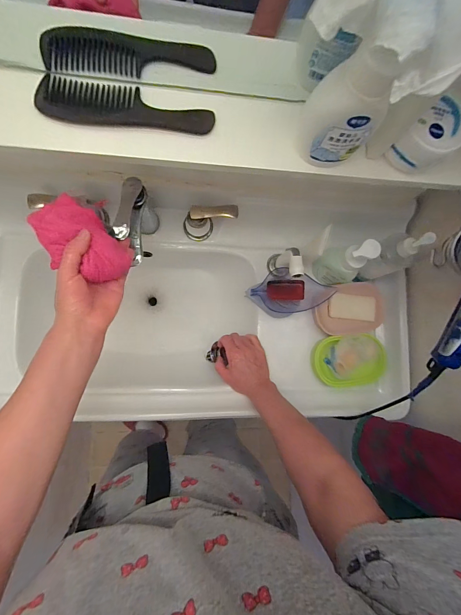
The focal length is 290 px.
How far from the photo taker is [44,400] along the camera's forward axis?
1.020 ft

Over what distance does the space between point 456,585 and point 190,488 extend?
28.7 cm

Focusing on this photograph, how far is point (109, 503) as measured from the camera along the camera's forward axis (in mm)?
399

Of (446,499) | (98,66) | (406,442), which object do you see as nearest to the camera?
(98,66)

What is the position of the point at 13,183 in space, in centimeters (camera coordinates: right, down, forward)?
(-41.7, -23.8, 55.5)

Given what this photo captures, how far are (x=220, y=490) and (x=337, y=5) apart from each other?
0.525 metres

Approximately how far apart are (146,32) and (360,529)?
0.576 metres

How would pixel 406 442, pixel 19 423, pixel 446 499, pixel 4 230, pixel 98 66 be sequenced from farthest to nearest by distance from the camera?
pixel 4 230, pixel 406 442, pixel 446 499, pixel 98 66, pixel 19 423

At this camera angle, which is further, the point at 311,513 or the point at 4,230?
the point at 4,230

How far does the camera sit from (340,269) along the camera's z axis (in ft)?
1.966

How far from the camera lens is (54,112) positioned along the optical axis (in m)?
0.324

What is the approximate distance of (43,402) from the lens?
31.0 cm

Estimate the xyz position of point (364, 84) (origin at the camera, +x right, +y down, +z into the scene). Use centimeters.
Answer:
(12.0, -19.9, 25.8)

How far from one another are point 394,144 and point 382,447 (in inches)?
18.00

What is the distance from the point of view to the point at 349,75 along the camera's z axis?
10.28 inches

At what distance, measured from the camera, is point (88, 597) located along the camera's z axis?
209 mm

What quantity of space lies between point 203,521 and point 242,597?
0.247ft

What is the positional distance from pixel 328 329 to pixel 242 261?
0.793 feet

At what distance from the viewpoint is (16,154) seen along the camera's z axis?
0.542 meters

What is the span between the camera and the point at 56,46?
32.6cm

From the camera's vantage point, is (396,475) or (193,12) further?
(193,12)

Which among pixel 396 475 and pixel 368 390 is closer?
pixel 396 475

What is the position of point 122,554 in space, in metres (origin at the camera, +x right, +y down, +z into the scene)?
(-0.091, 0.210, 0.246)
